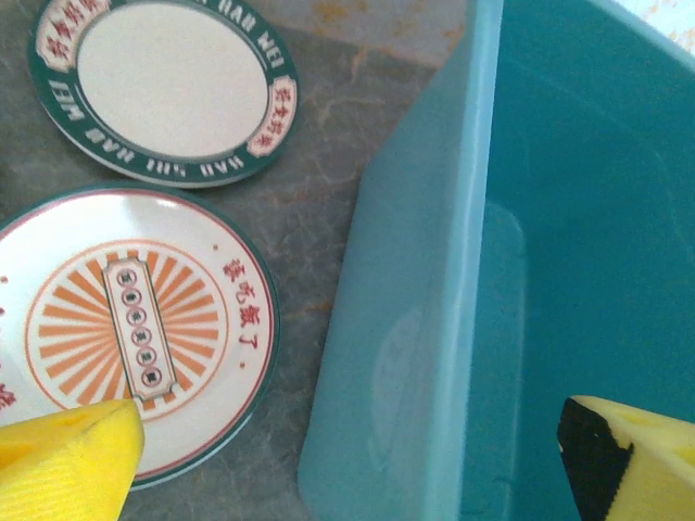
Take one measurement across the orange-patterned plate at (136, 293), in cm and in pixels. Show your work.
Physical size ~ 17.9 cm
Edge pixels: (139, 185), (139, 486)
Size in the image = 486 - 185 = 301 px
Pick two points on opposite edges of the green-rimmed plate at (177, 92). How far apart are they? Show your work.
Physical size ~ 17.4 cm
Edge pixels: (39, 93), (298, 93)
Size in the image = 298 - 39 = 259 px
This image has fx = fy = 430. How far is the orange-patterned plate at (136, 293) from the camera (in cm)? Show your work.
Distance = focal length * physical size / size in the image = 430 * 17.9 / 301 = 25.6 cm
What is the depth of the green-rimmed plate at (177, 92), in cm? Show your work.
Distance = focal length * physical size / size in the image = 430 * 17.4 / 259 = 28.9 cm
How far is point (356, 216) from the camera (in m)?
0.328
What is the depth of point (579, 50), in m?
0.247
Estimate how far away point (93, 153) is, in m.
0.265
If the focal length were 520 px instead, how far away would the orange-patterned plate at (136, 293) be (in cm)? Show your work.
Distance = focal length * physical size / size in the image = 520 * 17.9 / 301 = 30.9 cm
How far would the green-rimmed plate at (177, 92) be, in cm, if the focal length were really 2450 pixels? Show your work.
Distance = focal length * physical size / size in the image = 2450 * 17.4 / 259 = 164.6 cm
